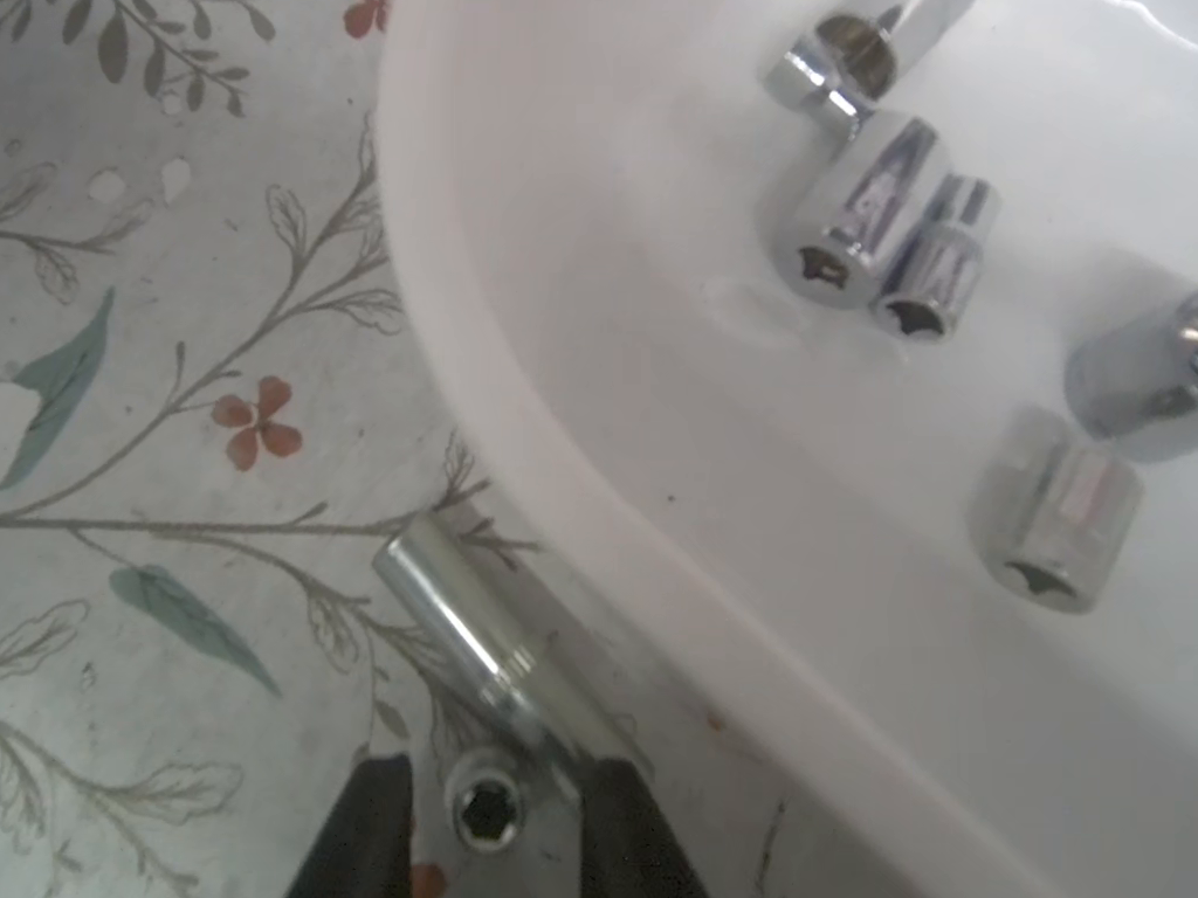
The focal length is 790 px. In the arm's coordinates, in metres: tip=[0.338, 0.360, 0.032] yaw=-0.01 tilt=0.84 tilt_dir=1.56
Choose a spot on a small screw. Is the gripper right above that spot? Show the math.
Small screw: pixel (488, 815)
Where the gripper would land: (493, 792)
Gap right in the image: about -0.001 m
Gap up in the image: about -0.003 m
Image right, in the arm's axes = (cos(yaw), sin(yaw)) = (cos(-0.01), sin(-0.01)) = (1.000, -0.010)
Image up, in the arm's axes = (-sin(yaw), cos(yaw)) = (0.010, 1.000)
Move = gap right * image right + gap up * image up = -0.001 * (1.000, -0.010) + (-0.003) * (0.010, 1.000) = (-0.001, -0.003) m
New position = tip + move = (0.338, 0.360) + (-0.001, -0.003) = (0.337, 0.357) m
Distance to move = sqrt((-0.001)^2 + (-0.003)^2) = 0.003 m
Lined up (within 0.02 m)? 0.003 < 0.02, so yes
